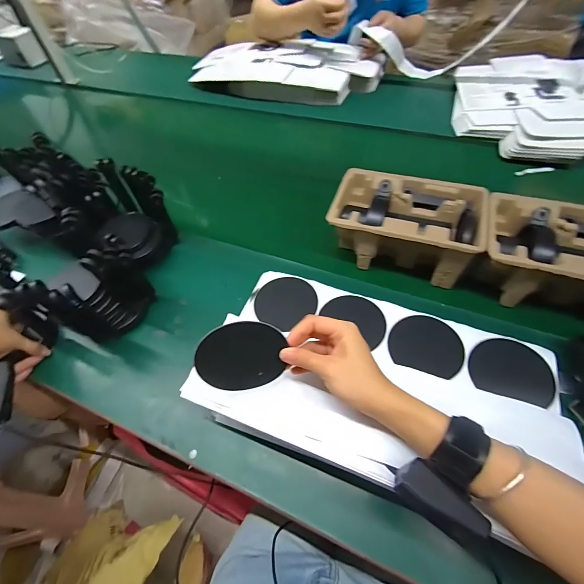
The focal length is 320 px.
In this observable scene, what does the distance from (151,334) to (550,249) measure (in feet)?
1.969

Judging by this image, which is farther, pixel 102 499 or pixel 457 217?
pixel 102 499

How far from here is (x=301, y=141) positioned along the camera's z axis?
106.7cm

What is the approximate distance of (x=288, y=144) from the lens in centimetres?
108.4

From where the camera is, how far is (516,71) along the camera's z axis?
0.886 meters

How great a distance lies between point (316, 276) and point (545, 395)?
348 millimetres

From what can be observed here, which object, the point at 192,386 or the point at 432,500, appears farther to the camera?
the point at 192,386

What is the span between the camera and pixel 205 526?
0.904m

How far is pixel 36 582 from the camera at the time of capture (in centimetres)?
88.9

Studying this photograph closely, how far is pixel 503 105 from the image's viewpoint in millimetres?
772

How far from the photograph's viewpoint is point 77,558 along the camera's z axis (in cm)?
86.6

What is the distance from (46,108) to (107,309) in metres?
1.555

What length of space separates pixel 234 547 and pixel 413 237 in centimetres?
53.5

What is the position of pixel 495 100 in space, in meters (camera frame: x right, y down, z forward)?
(0.502, -0.472, 0.790)

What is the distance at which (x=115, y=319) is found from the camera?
49.9cm

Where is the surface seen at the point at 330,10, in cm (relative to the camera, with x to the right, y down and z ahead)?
(10.3, -74.2, 84.3)

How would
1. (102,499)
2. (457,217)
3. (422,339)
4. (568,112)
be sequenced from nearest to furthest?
(422,339) → (457,217) → (568,112) → (102,499)

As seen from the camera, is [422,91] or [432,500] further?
[422,91]

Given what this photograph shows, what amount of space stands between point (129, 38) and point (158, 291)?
158.9 centimetres

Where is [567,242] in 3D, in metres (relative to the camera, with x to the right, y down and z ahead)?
(0.393, -0.070, 0.456)

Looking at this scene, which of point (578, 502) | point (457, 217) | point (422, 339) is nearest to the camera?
point (578, 502)

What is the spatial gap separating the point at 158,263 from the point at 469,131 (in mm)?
760

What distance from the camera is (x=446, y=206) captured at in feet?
1.662
